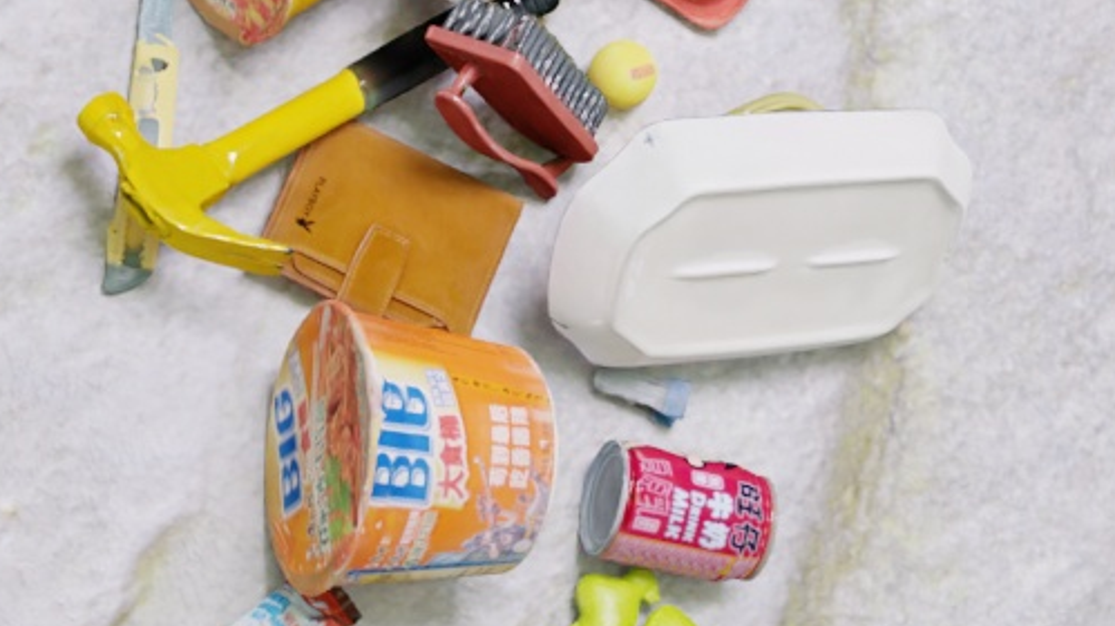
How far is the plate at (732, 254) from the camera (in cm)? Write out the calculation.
Opposite edges: (552, 252), (960, 217)
Physical size ≈ 22.7 cm
Size in the image = sqrt((960 - 552)^2 + (252 - 217)^2) = 409 px
Focal length ≈ 2050 px
Depth = focal length * physical size / size in the image = 2050 * 22.7 / 409 = 113.8 cm
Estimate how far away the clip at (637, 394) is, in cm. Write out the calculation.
Opposite edges: (594, 370), (685, 413)
Physical size ≈ 5.8 cm
Size in the image = sqrt((685 - 594)^2 + (413 - 370)^2) = 101 px
Depth = focal length * physical size / size in the image = 2050 * 5.8 / 101 = 117.7 cm
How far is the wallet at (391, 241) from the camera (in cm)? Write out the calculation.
Opposite edges: (283, 182), (492, 279)
Physical size ≈ 12.9 cm
Size in the image = sqrt((492 - 283)^2 + (279 - 182)^2) = 230 px
Depth = focal length * physical size / size in the image = 2050 * 12.9 / 230 = 115.0 cm
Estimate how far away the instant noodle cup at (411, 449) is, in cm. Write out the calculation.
Opposite edges: (323, 301), (321, 594)
Physical size ≈ 15.2 cm
Size in the image = sqrt((323 - 321)^2 + (594 - 301)^2) = 293 px
Depth = focal length * physical size / size in the image = 2050 * 15.2 / 293 = 106.3 cm
